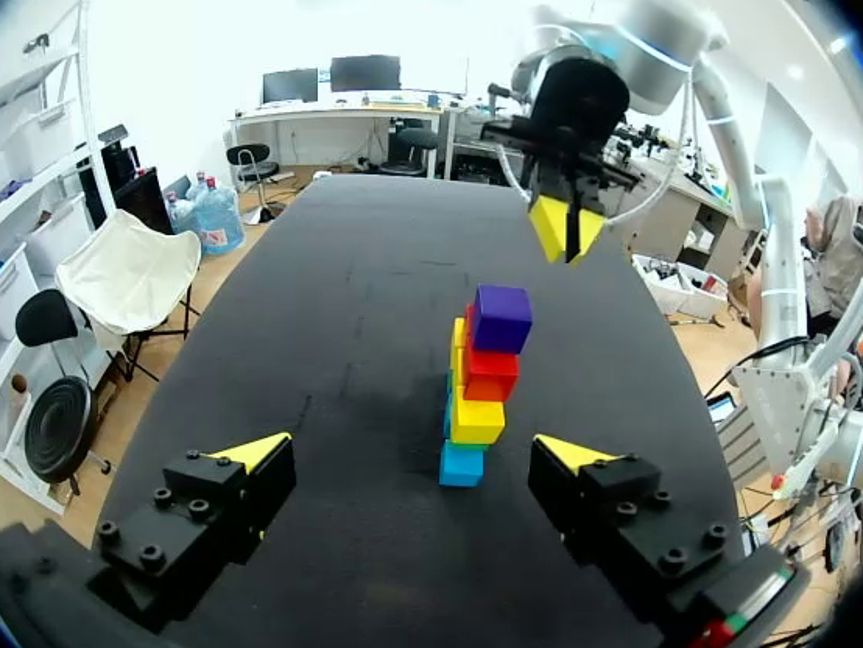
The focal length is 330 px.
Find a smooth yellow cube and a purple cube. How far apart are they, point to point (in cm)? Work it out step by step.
Smooth yellow cube: pixel (477, 421), depth ≈ 19.6 cm
Purple cube: pixel (500, 321), depth ≈ 18.5 cm
Difference in the image plane ≈ 6.3 cm
Depth difference = 19.6 - 18.5 = 1.1 cm
Total distance = √(difference in the image plane² + depth difference²) = √(6.3² + 1.1²) = 6.4 cm
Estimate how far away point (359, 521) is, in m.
0.222
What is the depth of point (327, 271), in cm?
45.3
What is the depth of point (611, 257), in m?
0.539
